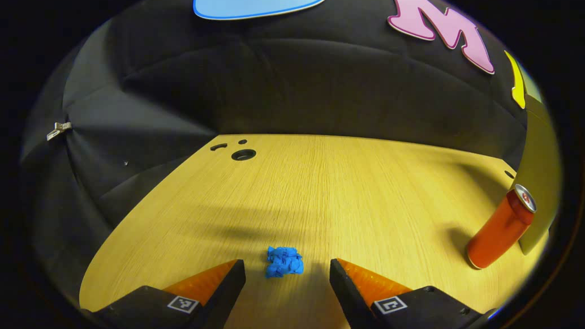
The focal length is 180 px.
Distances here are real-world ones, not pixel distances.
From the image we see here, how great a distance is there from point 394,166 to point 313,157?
0.168 m

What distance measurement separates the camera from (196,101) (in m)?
0.380

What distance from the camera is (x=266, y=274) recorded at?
5.62 inches

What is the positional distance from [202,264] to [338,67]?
421 mm

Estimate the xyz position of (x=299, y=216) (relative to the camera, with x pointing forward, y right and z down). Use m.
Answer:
(0.218, 0.009, 0.074)

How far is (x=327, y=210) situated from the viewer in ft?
0.745

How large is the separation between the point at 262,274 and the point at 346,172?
0.229m

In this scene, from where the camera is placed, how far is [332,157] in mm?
357

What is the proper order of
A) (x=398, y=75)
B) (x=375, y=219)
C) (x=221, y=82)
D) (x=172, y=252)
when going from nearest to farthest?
(x=172, y=252) < (x=375, y=219) < (x=398, y=75) < (x=221, y=82)

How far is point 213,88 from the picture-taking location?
357mm

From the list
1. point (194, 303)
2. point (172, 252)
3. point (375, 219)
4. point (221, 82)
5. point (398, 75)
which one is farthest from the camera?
point (221, 82)

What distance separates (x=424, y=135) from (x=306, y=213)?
1.321 feet

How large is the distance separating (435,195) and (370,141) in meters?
0.232

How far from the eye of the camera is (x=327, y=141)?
43.0cm

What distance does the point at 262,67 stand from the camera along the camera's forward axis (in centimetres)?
32.2

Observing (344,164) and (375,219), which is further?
(344,164)

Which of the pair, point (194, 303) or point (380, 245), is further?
point (380, 245)

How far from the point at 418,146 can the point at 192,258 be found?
1.874ft

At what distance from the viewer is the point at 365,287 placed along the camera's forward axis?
85 mm

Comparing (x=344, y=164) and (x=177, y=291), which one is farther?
(x=344, y=164)

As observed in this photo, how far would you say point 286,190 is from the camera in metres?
0.268

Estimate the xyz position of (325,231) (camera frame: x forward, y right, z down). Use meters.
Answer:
(0.194, 0.039, 0.088)

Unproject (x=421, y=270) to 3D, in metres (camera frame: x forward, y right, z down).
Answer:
(0.128, 0.146, 0.126)
